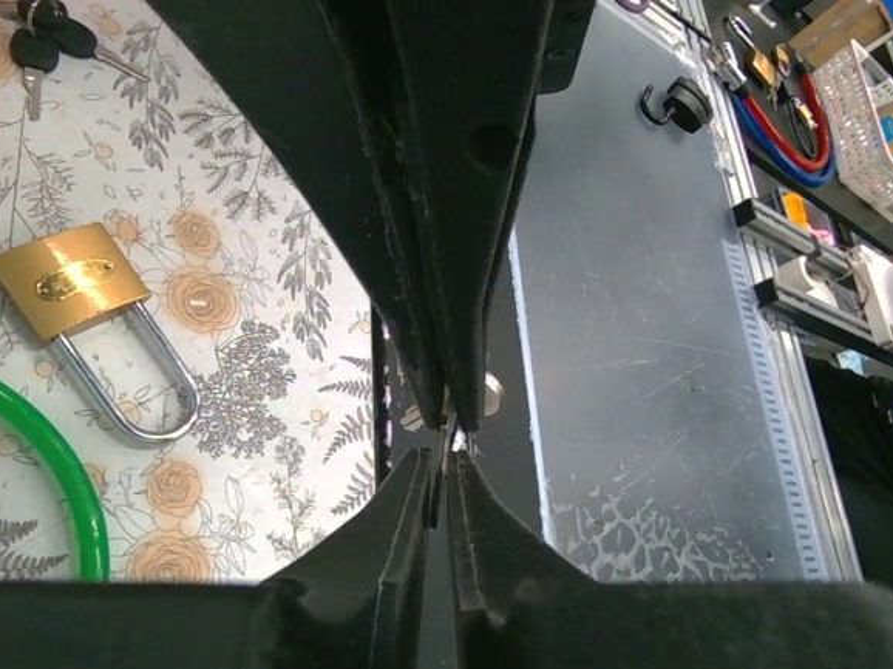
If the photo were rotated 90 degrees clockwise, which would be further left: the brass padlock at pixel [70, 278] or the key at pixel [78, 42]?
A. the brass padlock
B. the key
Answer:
A
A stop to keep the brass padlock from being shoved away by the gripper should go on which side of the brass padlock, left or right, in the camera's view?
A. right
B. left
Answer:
B
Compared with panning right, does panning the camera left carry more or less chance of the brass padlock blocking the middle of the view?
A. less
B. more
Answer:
B
